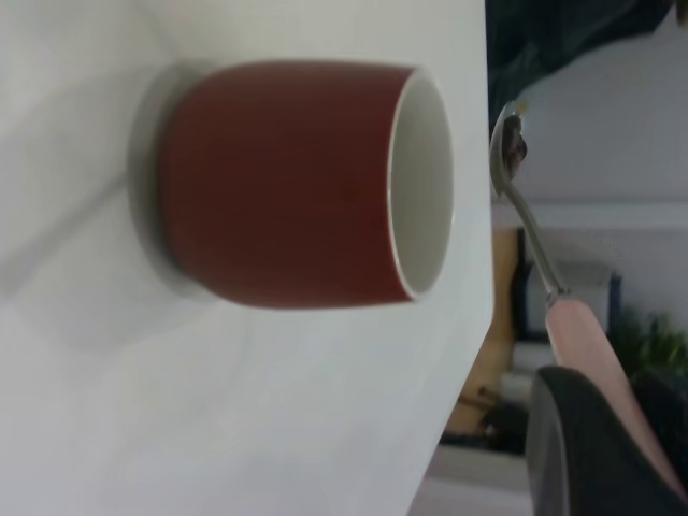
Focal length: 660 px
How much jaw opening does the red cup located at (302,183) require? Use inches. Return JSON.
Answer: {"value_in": 4.4}
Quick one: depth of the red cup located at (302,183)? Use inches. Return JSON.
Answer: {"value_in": 8.0}
